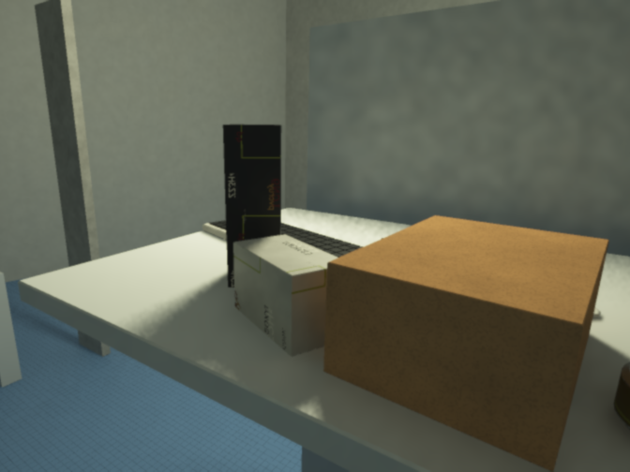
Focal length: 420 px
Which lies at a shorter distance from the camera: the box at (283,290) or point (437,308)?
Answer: It looks like point (437,308) is nearer.
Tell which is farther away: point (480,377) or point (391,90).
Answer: The farther one is point (391,90).
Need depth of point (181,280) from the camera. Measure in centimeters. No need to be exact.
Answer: Roughly 55 cm from the viewpoint.
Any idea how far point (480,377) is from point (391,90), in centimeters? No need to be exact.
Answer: 79 cm or so.
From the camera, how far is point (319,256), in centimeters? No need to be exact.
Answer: 41 cm or so.
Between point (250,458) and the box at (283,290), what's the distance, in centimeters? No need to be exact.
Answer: About 130 cm apart.
